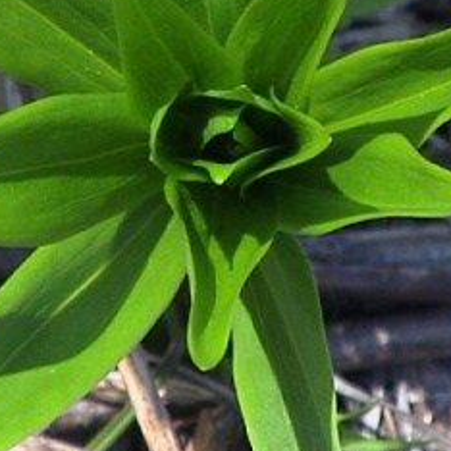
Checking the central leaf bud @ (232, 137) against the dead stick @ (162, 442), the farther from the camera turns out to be the dead stick.
